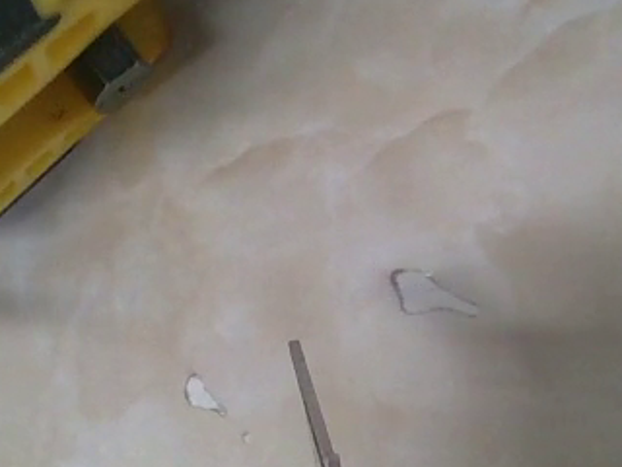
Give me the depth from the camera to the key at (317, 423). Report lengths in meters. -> 0.128 meters.
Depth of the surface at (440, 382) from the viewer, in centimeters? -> 11.8 centimeters.
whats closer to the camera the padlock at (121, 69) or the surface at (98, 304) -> The padlock at (121, 69).
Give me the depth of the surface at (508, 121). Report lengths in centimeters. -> 12.0 centimeters.
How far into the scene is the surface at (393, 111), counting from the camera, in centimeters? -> 13.4 centimeters.
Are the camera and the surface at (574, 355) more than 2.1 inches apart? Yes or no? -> Yes.
